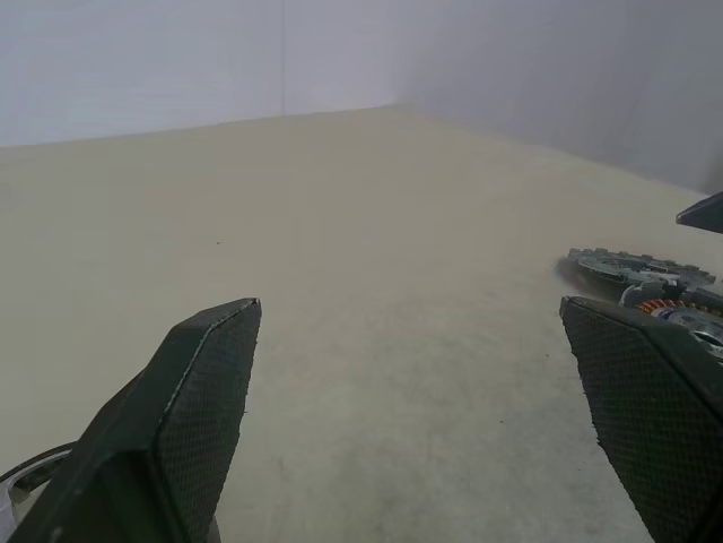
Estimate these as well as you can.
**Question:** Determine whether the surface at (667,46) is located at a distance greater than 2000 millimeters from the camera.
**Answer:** no

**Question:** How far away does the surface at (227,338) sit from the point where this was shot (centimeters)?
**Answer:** 8.1 centimeters from the camera.

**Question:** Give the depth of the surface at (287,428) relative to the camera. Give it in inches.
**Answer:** Somewhere near 7.4 inches.

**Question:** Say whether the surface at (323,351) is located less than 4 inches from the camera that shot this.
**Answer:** no

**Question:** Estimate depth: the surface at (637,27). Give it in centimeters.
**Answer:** It's roughly 85.9 centimeters from the lens.

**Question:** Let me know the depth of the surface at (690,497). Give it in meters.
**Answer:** Estimated at 0.062 meters.

